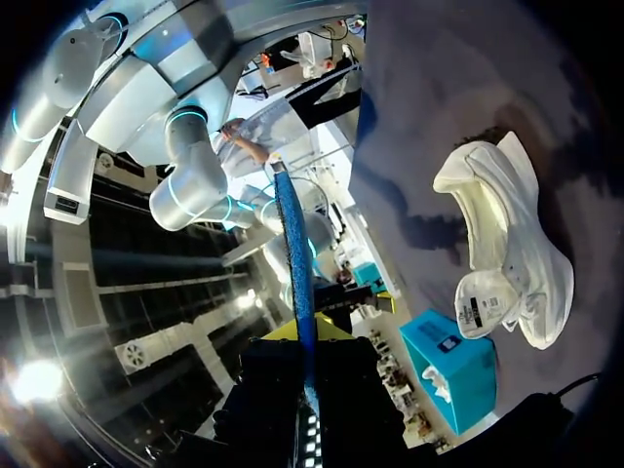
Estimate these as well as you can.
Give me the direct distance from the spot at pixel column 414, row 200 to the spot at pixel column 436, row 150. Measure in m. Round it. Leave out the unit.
0.18

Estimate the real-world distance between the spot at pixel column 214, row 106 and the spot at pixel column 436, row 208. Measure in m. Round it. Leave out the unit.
0.63

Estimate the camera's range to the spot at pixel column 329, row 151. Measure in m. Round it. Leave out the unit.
3.27

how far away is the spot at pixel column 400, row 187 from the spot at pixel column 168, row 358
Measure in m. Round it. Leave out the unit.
5.19

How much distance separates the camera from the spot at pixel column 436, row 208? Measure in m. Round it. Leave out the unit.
0.37

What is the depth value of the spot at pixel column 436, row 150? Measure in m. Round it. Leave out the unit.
0.28

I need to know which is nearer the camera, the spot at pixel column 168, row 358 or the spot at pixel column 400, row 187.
spot at pixel column 400, row 187

